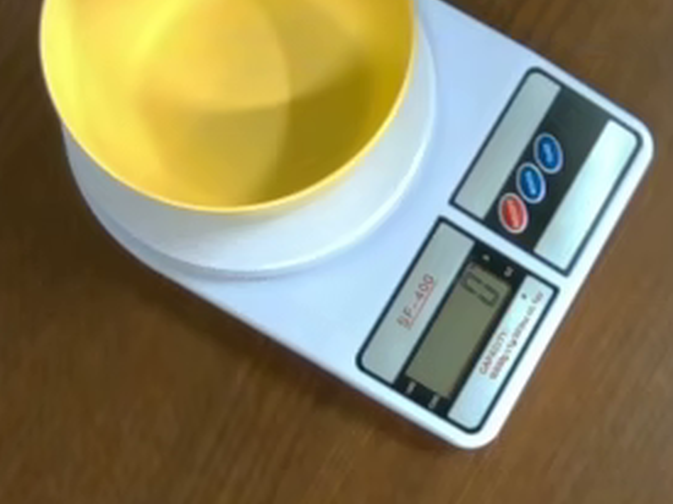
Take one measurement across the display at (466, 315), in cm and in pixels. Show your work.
True size ≈ 5.0 cm
Opposite edges: (427, 385), (490, 274)
Size in the image = √((490 − 427)² + (385 − 274)²) = 128 px
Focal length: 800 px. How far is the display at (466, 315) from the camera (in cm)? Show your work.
Depth = focal length × true size ÷ size in the image = 800 × 5.0 ÷ 128 = 31.2 cm
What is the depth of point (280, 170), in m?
0.293
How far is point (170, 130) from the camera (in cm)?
29.4
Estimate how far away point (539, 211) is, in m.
0.318
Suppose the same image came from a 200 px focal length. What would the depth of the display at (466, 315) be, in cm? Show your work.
Depth = focal length × true size ÷ size in the image = 200 × 5.0 ÷ 128 = 7.8 cm
